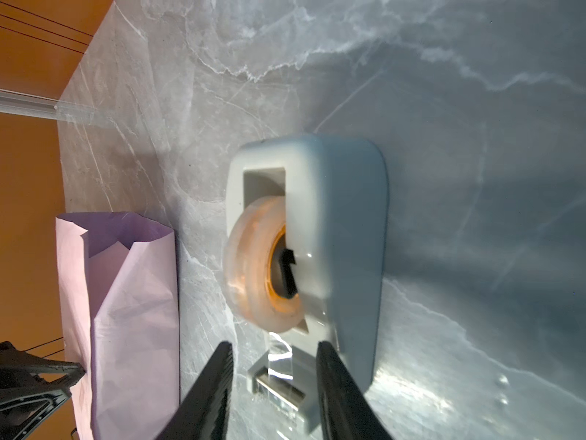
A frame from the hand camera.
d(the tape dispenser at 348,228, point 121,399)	264 millimeters
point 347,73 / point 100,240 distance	339 millimeters
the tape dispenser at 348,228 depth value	91 millimeters
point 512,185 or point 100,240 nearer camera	Point 512,185
